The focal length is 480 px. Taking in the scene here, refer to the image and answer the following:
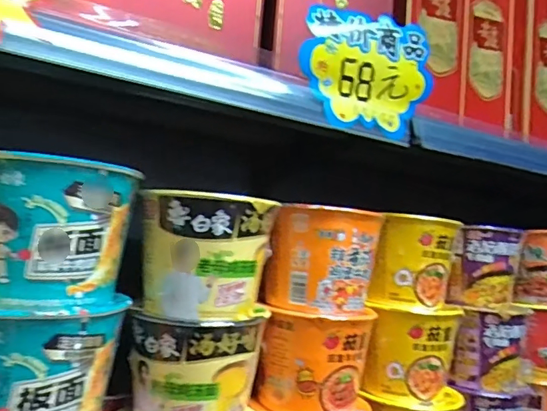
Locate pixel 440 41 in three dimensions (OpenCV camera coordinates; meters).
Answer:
(0.223, -0.219, 0.646)

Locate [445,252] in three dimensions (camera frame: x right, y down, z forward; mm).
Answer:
(200, 55, 564)

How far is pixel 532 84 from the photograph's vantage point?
2.562 feet

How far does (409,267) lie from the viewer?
558 millimetres

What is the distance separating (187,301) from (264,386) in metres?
0.16

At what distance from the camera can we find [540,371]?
702 mm

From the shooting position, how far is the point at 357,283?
0.49m

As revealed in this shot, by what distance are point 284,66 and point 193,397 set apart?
1.085 feet

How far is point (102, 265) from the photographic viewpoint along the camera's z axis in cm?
38.1

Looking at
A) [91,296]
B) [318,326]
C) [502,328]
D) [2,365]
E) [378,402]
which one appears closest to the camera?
[2,365]

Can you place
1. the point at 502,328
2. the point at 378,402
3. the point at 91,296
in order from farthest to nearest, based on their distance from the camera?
1. the point at 502,328
2. the point at 378,402
3. the point at 91,296

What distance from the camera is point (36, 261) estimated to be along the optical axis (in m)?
0.34

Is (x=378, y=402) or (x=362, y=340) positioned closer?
(x=362, y=340)

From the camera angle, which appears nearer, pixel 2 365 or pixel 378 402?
pixel 2 365

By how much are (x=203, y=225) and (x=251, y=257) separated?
2.15 inches

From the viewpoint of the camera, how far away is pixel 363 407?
0.52 meters

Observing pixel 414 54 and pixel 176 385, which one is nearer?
pixel 176 385

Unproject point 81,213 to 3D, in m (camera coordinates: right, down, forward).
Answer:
(-0.142, 0.006, 0.356)

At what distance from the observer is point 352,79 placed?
1.508ft

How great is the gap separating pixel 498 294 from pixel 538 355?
141 mm

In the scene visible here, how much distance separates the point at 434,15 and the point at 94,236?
51.8 centimetres

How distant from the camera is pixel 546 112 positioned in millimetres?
798
